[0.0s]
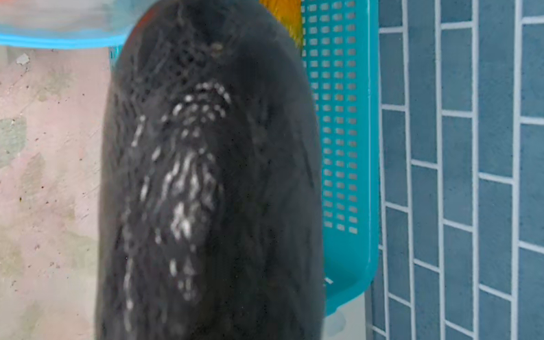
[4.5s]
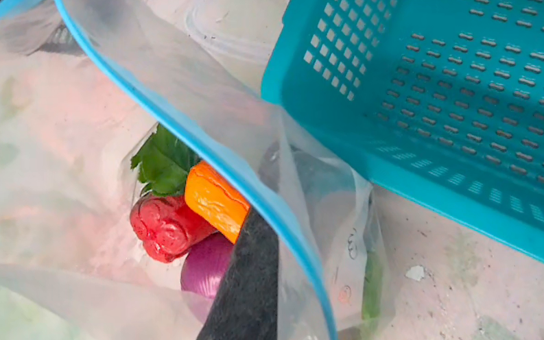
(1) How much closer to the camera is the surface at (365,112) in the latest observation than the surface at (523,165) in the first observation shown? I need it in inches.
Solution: 6.0 inches.
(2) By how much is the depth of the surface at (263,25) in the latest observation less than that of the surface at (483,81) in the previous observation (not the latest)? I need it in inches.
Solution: 4.5 inches.
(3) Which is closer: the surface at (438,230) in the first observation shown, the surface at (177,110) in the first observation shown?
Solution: The surface at (177,110) in the first observation shown.
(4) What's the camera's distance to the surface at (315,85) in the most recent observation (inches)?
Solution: 12.5 inches.
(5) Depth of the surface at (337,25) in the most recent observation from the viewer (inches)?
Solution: 12.4 inches.
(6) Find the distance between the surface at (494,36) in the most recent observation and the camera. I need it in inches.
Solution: 13.8 inches.
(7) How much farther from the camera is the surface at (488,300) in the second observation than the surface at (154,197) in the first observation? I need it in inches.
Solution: 10.7 inches.
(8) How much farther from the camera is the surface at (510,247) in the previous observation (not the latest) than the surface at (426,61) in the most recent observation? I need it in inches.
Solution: 7.6 inches.
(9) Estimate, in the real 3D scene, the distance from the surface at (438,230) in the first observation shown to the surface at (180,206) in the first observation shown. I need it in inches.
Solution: 23.5 inches.
